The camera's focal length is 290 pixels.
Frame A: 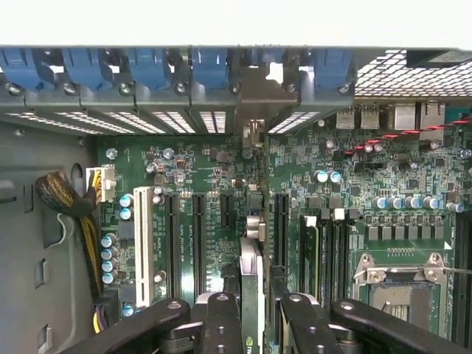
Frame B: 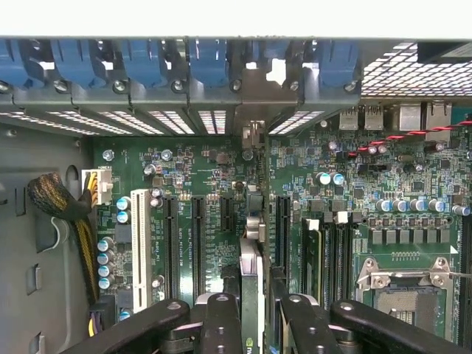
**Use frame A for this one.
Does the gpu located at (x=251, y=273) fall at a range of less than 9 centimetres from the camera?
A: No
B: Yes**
A

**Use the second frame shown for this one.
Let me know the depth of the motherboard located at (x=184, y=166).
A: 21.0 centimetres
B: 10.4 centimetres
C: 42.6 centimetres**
A

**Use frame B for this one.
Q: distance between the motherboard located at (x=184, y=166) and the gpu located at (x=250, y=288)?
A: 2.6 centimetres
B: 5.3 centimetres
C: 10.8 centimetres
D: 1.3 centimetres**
C

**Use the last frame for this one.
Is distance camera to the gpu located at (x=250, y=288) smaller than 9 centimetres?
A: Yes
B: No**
B

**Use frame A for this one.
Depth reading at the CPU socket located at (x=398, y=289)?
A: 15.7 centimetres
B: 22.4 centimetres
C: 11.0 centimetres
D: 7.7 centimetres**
B

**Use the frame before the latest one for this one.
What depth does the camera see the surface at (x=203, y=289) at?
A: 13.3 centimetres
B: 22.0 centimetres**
B

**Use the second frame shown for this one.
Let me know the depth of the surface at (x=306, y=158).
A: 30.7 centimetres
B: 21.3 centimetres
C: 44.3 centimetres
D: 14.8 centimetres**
B

